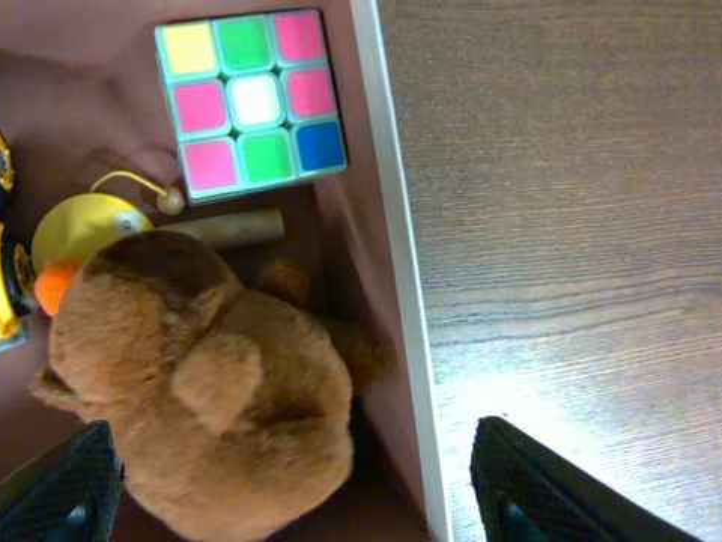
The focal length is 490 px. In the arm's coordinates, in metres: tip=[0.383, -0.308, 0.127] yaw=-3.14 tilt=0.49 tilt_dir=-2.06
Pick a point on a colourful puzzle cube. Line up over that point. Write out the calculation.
Colourful puzzle cube: pixel (251, 103)
Where the gripper would land: (257, 383)
Gap right in the picture ≈ 0.001 m
Gap up in the picture ≈ 0.088 m
Picture right, in the arm's axes = (cos(yaw), sin(yaw)) = (cos(-3.14), sin(-3.14)) = (-1.000, -0.002)
Picture up, in the arm's axes = (-sin(yaw), cos(yaw)) = (0.002, -1.000)
Move = gap right × picture right + gap up × picture up = 0.001 × (-1.000, -0.002) + 0.088 × (0.002, -1.000) = (-0.001, -0.088) m
Goal = tip + move = (0.383, -0.308) + (-0.001, -0.088) = (0.382, -0.396) m
Length of the move = √((-0.001)² + (-0.088)²) = 0.088 m
Lined up already (within 0.02 m)? 0.088 ≥ 0.02, so no
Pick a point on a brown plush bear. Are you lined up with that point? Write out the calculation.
Brown plush bear: pixel (217, 393)
Where the gripper would land: (257, 383)
Gap right in the picture ≈ -0.011 m
Gap up in the picture ≈ -0.003 m
Picture right, in the arm's axes = (cos(yaw), sin(yaw)) = (cos(-3.14), sin(-3.14)) = (-1.000, -0.002)
Picture up, in the arm's axes = (-sin(yaw), cos(yaw)) = (0.002, -1.000)
Move = gap right × picture right + gap up × picture up = -0.011 × (-1.000, -0.002) + (-0.003) × (0.002, -1.000) = (0.011, 0.003) m
Goal = tip + move = (0.383, -0.308) + (0.011, 0.003) = (0.394, -0.305) m
Length of the move = √(0.011² + 0.003²) = 0.011 m
Lined up (within 0.02 m)? 0.011 < 0.02, so yes
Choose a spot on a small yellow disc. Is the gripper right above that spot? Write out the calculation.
Small yellow disc: pixel (81, 234)
Where the gripper would land: (257, 383)
Gap right in the picture ≈ -0.060 m
Gap up in the picture ≈ 0.045 m
Picture right, in the arm's axes = (cos(yaw), sin(yaw)) = (cos(-3.14), sin(-3.14)) = (-1.000, -0.002)
Picture up, in the arm's axes = (-sin(yaw), cos(yaw)) = (0.002, -1.000)
Move = gap right × picture right + gap up × picture up = -0.060 × (-1.000, -0.002) + 0.045 × (0.002, -1.000) = (0.060, -0.045) m
Goal = tip + move = (0.383, -0.308) + (0.060, -0.045) = (0.443, -0.353) m
Length of the move = √(0.060² + (-0.045)²) = 0.075 m
Lined up (within 0.02 m)? 0.075 ≥ 0.02, so no
